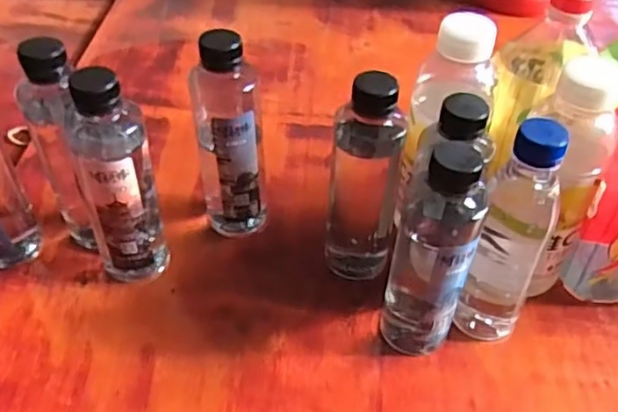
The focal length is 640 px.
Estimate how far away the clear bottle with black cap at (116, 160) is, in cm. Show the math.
Edge pixels: (90, 66), (140, 281)
Real size ~ 16.7 cm
Apparent size = sqrt((140 - 90)**2 + (281 - 66)**2) = 221 px
Depth = focal length * real size / apparent size = 640 * 16.7 / 221 = 48.4 cm
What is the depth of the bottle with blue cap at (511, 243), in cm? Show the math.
Edge pixels: (544, 118), (486, 340)
Real size ~ 16.5 cm
Apparent size = sqrt((544 - 486)**2 + (340 - 118)**2) = 229 px
Depth = focal length * real size / apparent size = 640 * 16.5 / 229 = 46.1 cm
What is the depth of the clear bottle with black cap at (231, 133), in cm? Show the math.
Edge pixels: (218, 28), (235, 237)
Real size ~ 17.1 cm
Apparent size = sqrt((235 - 218)**2 + (237 - 28)**2) = 210 px
Depth = focal length * real size / apparent size = 640 * 17.1 / 210 = 52.1 cm
